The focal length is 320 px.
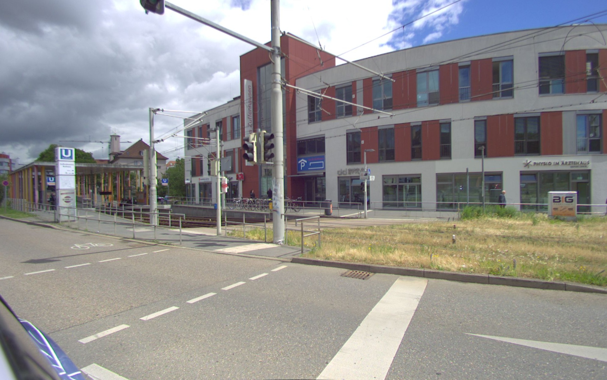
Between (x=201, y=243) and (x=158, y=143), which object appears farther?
(x=158, y=143)

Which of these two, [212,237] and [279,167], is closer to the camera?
[279,167]

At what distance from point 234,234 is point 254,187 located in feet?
68.0

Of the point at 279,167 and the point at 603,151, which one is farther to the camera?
the point at 603,151

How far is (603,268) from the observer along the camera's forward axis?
6086 millimetres

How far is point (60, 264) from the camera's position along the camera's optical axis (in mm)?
7486

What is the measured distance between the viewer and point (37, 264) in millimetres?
7598

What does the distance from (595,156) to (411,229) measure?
17002 millimetres

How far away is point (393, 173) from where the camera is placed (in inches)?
988

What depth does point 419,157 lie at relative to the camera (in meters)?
24.3

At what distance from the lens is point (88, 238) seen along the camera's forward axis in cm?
1261

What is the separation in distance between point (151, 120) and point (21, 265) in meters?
10.3

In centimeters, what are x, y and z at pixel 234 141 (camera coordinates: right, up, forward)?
(-787, 563, 3828)

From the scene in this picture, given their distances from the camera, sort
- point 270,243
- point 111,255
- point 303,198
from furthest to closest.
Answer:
point 303,198 > point 270,243 > point 111,255

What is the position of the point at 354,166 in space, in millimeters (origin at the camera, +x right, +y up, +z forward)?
(4760, 1824, 26757)

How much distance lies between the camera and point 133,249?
9865mm

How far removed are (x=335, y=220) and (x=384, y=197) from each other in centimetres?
739

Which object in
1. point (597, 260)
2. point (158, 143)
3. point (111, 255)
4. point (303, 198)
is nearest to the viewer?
point (597, 260)

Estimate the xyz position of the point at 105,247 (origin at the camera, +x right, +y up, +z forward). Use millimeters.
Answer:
(-6154, -1822, 10046)

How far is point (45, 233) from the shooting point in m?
14.6

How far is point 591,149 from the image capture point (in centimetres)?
2112

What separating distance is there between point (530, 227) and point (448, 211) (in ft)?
34.4

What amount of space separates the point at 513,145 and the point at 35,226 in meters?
30.2
